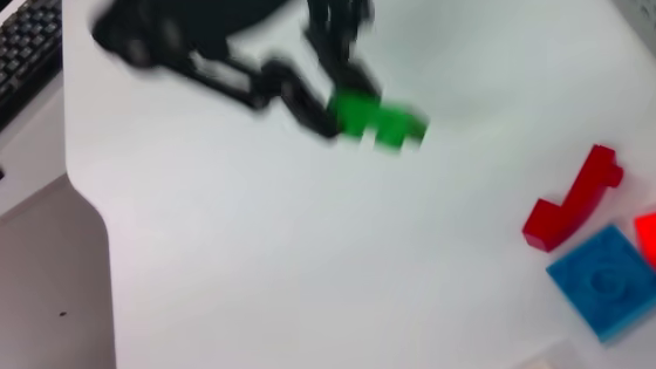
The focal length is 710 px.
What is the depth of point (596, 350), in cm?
26.1
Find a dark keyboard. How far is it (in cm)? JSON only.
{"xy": [32, 32], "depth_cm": 81.9}
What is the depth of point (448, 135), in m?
0.332
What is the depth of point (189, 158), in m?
0.382
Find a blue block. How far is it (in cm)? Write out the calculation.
Pixel: (605, 277)
Endpoints: (575, 307), (641, 258)
Span in pixels = sqrt((641 - 575)^2 + (307 - 258)^2) = 82 px
Actual span: about 3.0 cm
Depth = focal length * actual span / span in pixels = 710 * 3.0 / 82 = 26.0 cm
